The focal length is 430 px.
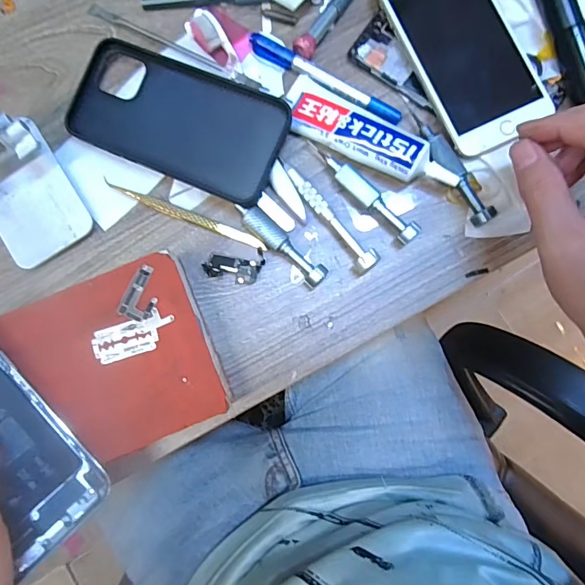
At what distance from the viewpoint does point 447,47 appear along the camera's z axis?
32.7cm

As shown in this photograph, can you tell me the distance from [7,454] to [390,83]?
14.47 inches

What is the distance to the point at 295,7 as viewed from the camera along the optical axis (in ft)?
1.070

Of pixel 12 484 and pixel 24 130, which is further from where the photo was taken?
pixel 24 130

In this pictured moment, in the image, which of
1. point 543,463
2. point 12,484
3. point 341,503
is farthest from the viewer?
point 543,463

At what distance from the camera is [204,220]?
322mm

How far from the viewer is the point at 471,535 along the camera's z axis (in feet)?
1.147

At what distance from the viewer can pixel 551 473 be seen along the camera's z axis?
1016mm

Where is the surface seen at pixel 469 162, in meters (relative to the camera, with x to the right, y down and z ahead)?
(0.131, -0.097, 0.330)

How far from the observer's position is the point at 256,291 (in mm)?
320

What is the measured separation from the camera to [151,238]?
0.321 m

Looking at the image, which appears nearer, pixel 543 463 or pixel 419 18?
pixel 419 18

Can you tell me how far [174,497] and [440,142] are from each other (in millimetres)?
411

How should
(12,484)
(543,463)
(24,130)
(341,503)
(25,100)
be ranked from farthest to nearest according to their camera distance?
(543,463) > (341,503) > (25,100) > (24,130) > (12,484)

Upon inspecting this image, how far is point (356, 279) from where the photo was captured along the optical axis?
12.73 inches

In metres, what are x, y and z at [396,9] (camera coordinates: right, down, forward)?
(0.077, -0.213, 0.327)

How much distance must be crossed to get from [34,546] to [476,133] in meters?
0.395

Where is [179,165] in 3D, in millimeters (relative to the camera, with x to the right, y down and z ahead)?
(-87, -97, 320)

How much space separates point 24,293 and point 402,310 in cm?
28.5

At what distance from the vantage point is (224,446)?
1.513 feet

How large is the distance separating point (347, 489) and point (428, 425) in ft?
0.350

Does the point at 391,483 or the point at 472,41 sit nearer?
the point at 472,41

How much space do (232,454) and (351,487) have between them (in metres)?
0.128
